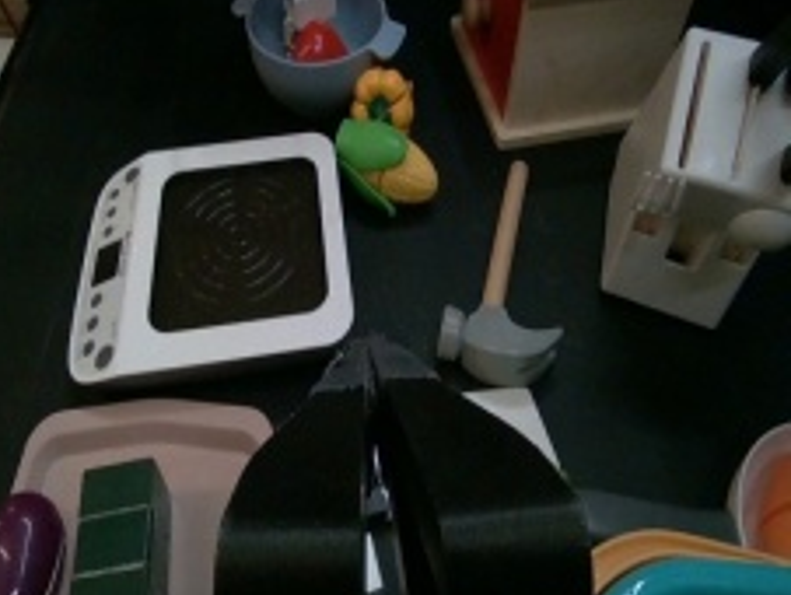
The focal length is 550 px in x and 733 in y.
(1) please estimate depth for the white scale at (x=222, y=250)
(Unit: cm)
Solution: It's 36.9 centimetres away.
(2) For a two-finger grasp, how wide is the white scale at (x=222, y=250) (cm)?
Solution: Maybe 18.0 centimetres.
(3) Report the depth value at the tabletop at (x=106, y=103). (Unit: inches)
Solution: About 19.8 inches from the camera.
